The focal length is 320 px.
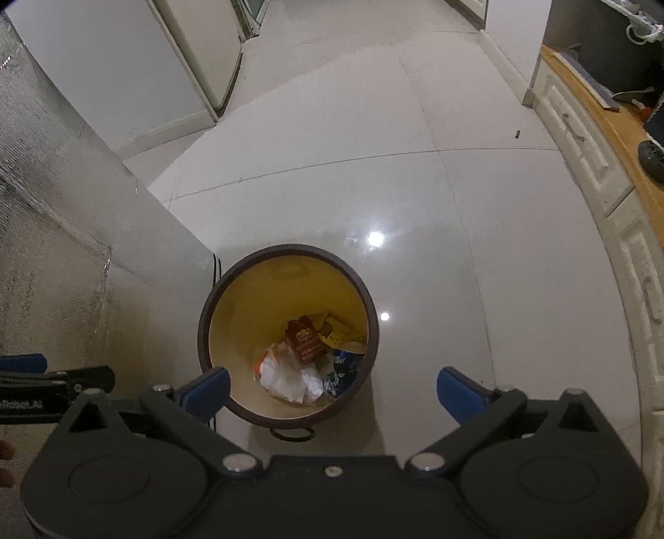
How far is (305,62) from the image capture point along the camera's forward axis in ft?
3.508

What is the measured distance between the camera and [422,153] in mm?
792

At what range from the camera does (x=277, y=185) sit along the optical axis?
82.2 cm

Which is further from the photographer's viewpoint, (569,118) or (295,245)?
(569,118)

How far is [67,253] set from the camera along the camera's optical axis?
290 mm

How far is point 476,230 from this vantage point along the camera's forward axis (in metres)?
0.682

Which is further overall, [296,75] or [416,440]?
[296,75]

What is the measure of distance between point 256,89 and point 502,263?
1.006 meters

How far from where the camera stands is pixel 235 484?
47 millimetres

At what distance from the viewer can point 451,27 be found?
1083 mm

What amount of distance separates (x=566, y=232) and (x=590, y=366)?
331 mm

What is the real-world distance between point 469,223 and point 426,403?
0.413 m

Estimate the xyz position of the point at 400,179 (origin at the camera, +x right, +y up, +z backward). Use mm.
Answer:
(169, 226, -768)

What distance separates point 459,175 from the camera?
74.8cm

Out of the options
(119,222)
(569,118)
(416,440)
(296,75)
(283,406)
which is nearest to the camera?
(119,222)

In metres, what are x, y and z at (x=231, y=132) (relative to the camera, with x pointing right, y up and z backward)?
(-0.330, 0.452, -0.953)

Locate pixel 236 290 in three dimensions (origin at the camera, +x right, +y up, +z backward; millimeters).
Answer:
(-142, -30, -464)

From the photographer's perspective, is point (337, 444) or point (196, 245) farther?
point (196, 245)

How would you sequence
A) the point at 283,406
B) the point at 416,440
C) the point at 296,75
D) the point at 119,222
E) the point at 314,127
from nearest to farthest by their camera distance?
the point at 119,222 → the point at 283,406 → the point at 416,440 → the point at 314,127 → the point at 296,75

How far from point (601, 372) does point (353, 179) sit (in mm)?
765

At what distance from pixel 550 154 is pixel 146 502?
1041 millimetres

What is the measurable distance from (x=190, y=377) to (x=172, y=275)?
0.199 metres

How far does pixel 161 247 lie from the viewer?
50.5 cm
